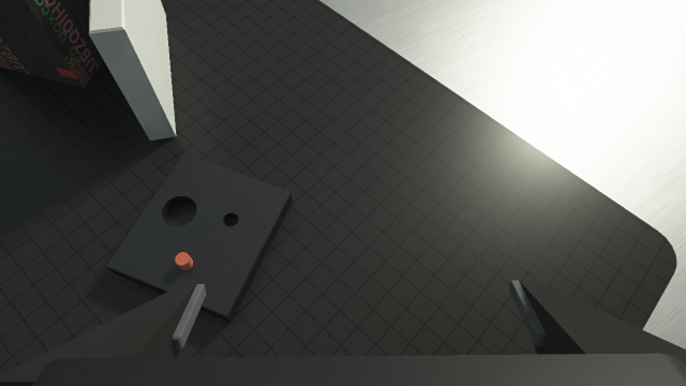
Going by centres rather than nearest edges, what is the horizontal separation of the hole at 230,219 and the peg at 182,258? 3 cm
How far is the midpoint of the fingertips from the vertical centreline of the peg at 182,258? 7 cm
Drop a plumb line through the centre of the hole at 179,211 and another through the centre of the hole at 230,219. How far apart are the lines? 2 cm
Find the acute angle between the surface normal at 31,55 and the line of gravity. 90°
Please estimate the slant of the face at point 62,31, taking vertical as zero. 0°
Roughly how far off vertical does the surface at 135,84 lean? 0°
